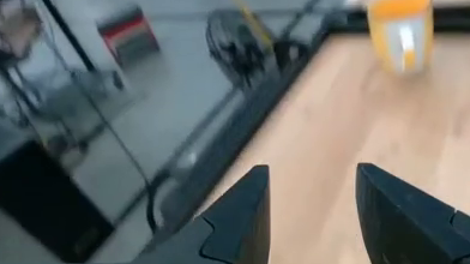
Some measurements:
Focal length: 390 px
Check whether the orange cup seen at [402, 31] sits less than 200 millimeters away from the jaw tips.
no

